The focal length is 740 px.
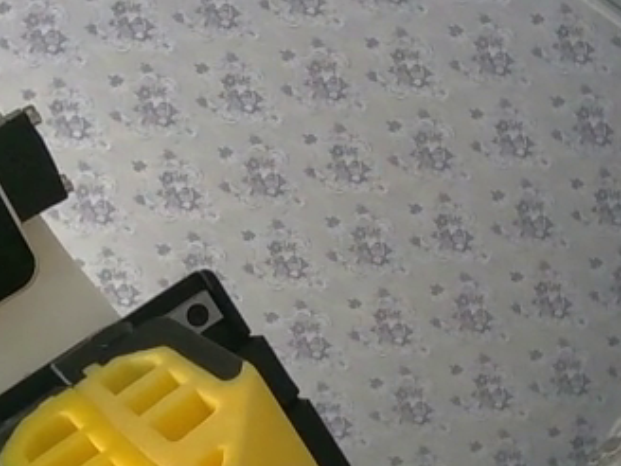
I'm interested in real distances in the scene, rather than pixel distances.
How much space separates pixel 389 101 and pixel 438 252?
164mm

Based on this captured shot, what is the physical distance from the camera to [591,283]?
79.7cm

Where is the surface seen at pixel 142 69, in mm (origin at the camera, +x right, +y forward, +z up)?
(-168, 741, 164)

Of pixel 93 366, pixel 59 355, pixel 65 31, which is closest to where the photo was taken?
pixel 93 366

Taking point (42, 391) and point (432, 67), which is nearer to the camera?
point (42, 391)

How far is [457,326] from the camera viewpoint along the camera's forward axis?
0.78 m

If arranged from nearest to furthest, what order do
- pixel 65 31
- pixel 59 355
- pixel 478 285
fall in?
pixel 59 355, pixel 65 31, pixel 478 285

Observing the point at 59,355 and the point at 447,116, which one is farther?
the point at 447,116

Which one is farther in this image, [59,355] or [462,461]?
[462,461]

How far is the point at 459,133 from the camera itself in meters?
0.78

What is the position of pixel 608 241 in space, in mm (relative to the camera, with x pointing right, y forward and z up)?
(316, 798, -10)

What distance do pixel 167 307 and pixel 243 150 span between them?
0.57 metres

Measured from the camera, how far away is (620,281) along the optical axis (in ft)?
2.63

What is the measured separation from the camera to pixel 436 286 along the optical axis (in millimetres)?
778

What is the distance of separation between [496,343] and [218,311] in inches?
25.11

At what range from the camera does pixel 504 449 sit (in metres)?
0.79

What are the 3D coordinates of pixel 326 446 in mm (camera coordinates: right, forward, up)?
(4, 190, -55)

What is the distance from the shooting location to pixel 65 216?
0.73 meters

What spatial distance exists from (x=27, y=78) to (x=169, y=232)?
206 millimetres

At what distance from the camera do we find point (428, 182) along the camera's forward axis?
30.52 inches

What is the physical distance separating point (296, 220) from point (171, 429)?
63.5 cm

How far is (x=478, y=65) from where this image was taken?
77.7cm

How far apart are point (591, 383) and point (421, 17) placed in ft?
1.40
